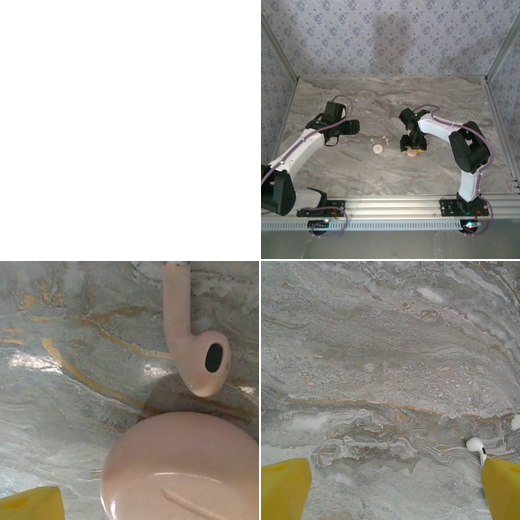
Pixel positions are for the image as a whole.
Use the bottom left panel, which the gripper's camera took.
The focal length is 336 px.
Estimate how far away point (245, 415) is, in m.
0.095
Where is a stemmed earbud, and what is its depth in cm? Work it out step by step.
Pixel: (191, 343)
Opposite edges: (163, 276), (219, 389)
Size in pixels = sqrt((219 - 163)**2 + (389 - 276)**2) = 126 px
Physical size ~ 2.9 cm
Depth = focal length * physical size / size in pixels = 336 * 2.9 / 126 = 7.7 cm
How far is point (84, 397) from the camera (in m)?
0.098
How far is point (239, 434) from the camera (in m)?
0.087
